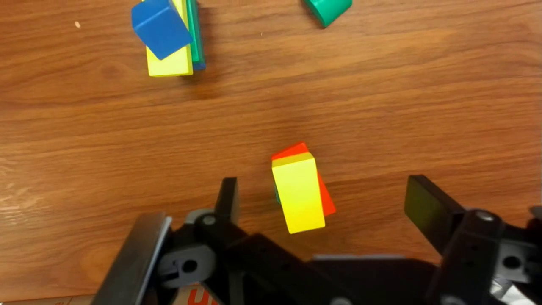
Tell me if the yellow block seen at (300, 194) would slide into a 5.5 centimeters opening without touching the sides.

Yes

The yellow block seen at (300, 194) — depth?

The depth is 24 centimeters.

